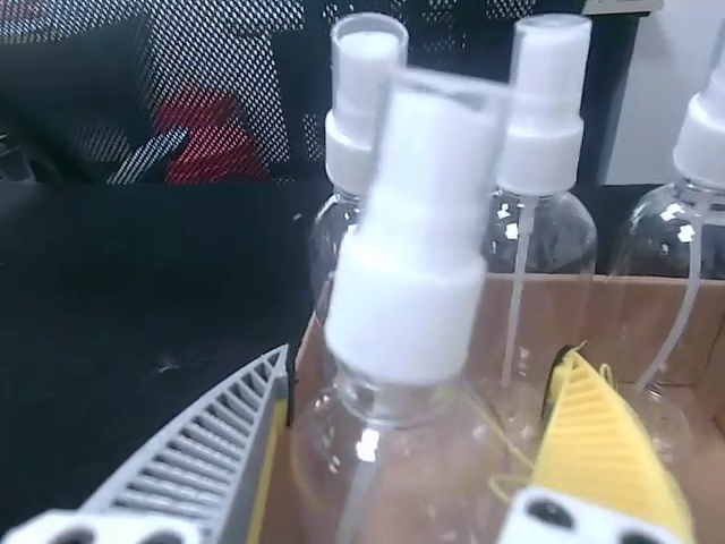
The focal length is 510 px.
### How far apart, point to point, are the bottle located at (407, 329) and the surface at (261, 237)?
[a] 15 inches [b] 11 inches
[b] 11 inches

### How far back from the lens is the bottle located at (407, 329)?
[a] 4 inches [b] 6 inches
[a] 4 inches

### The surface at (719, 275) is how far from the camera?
6 inches

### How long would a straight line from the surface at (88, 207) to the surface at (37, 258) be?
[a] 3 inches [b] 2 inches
[a] 3 inches

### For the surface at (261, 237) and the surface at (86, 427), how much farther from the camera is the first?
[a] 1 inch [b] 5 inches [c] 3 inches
[b] 5 inches

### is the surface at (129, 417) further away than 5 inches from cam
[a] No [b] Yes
[b] Yes

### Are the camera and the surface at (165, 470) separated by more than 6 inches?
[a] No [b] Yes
[a] No

